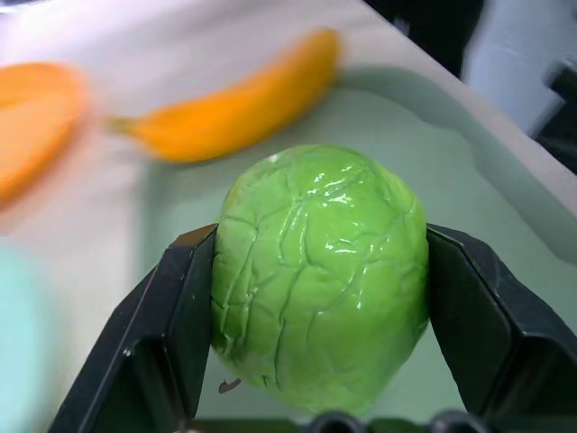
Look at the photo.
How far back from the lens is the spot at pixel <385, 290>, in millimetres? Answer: Roughly 75 millimetres
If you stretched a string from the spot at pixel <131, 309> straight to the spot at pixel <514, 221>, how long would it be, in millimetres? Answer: Roughly 161 millimetres
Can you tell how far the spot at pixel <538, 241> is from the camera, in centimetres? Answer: Roughly 15.0 centimetres
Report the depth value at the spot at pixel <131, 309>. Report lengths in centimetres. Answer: Roughly 6.5 centimetres
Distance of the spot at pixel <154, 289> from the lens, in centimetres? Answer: Roughly 6.8 centimetres
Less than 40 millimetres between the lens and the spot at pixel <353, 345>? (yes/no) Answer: No
